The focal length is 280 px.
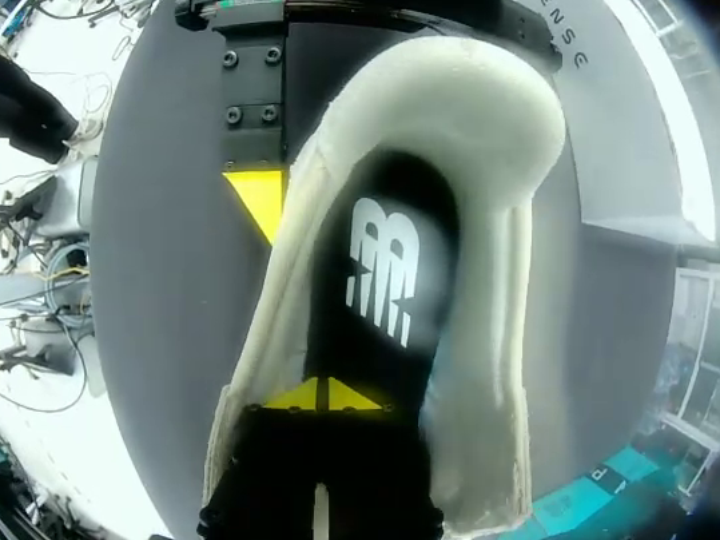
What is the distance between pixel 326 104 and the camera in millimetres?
144

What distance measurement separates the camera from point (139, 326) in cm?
13.9

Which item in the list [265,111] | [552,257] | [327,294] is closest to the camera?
[265,111]

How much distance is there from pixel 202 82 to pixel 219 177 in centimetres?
7.4

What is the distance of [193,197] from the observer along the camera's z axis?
0.139 m

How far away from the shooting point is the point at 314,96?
0.143 m

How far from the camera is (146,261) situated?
5.39 inches

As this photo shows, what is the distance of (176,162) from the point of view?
135 millimetres

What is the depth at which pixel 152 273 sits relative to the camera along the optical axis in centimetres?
13.8

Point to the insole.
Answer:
(389, 274)

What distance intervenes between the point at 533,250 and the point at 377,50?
0.169 m

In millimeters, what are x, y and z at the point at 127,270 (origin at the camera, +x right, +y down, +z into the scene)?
(-147, 0, 135)

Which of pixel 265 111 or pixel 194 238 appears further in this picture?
pixel 194 238

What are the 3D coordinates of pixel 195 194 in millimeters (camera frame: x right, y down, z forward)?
(-94, -44, 139)

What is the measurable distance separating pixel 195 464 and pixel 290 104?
260 mm

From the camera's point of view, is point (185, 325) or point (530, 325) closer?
point (185, 325)

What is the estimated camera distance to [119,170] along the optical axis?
0.129 metres

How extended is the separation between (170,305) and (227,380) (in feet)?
0.190
